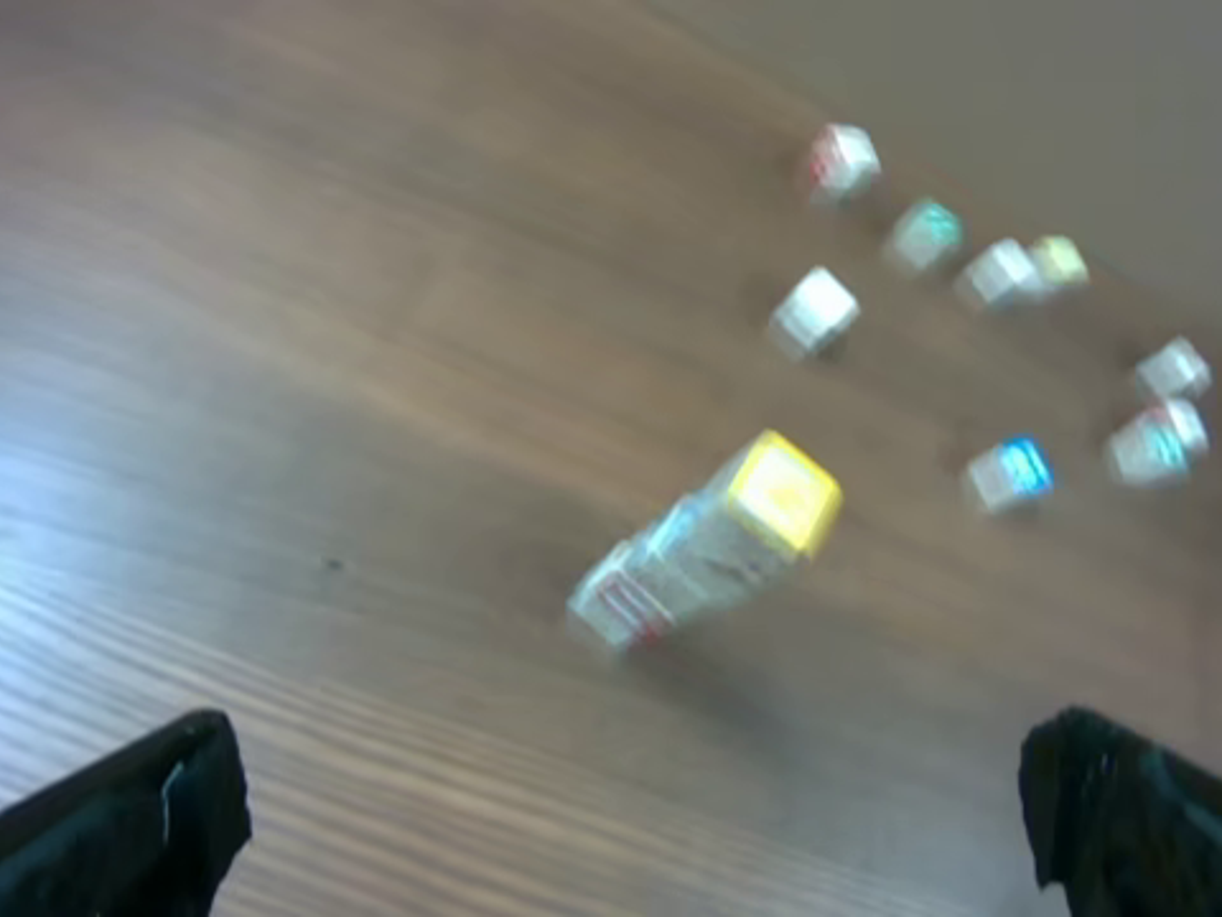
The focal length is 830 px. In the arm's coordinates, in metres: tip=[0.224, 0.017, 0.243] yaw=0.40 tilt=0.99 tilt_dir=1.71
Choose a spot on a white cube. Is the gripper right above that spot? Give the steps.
White cube: pixel (813, 317)
Where the gripper would land: (389, 844)
Gap right in the image ≈ 0.196 m
Gap up in the image ≈ 0.285 m
Image right, in the arm's axes = (cos(yaw), sin(yaw)) = (cos(0.40), sin(0.40)) = (0.921, 0.389)
Image up, in the arm's axes = (-sin(yaw), cos(yaw)) = (-0.389, 0.921)
Move = gap right × image right + gap up × image up = 0.196 × (0.921, 0.389) + 0.285 × (-0.389, 0.921) = (0.070, 0.339) m
New position = tip + move = (0.224, 0.017) + (0.070, 0.339) = (0.294, 0.356) m
Distance to move = √(0.070² + 0.339²) = 0.346 m
Lined up (within 0.02 m)? 0.346 ≥ 0.02, so no
